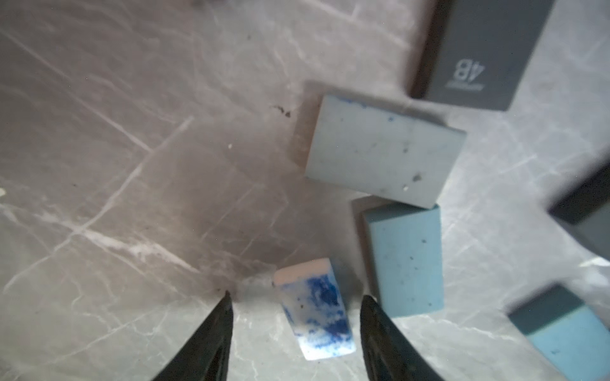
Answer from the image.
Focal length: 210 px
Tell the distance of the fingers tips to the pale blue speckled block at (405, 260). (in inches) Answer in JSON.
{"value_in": 2.0}
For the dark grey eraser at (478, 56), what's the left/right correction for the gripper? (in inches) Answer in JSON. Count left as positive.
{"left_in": -1.8}
